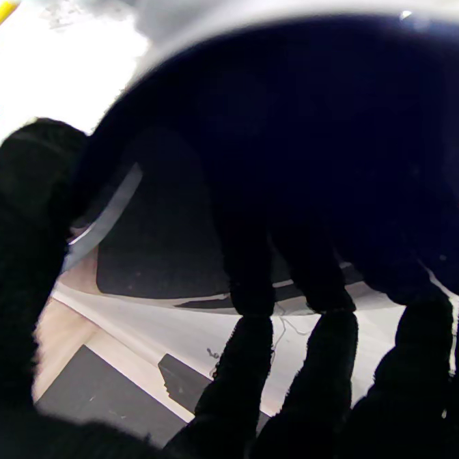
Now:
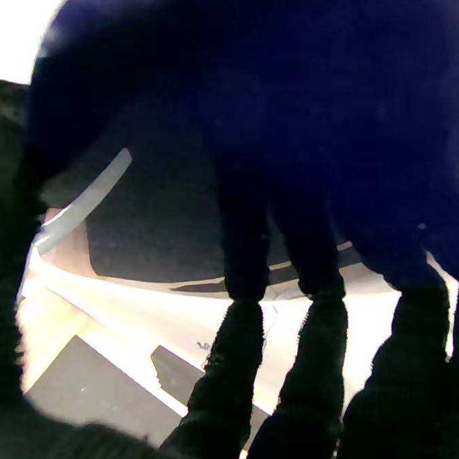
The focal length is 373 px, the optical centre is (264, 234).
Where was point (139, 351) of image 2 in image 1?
[147, 360]
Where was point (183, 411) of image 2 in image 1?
[189, 417]
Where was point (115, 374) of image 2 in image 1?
[122, 383]
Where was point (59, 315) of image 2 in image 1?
[66, 325]
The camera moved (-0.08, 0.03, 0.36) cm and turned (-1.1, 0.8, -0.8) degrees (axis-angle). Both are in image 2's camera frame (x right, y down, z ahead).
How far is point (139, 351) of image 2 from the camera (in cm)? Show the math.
Match in image 1: (147, 360)
Lens distortion: small
With the camera's turn undone = (147, 360) rotated by (1.1, -0.8, 0.8) degrees = (140, 351)
Shift in x = 140 − 139 = 1 px, too small to triangulate
Depth by eye ≈ 61.9 cm
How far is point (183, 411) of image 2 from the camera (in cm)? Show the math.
Match in image 1: (189, 417)
Lens distortion: small
With the camera's turn undone = (189, 417) rotated by (1.1, -0.8, 0.8) degrees = (182, 408)
Shift in y = 408 − 411 = -3 px, too small to triangulate
Depth by eye ≈ 52.1 cm
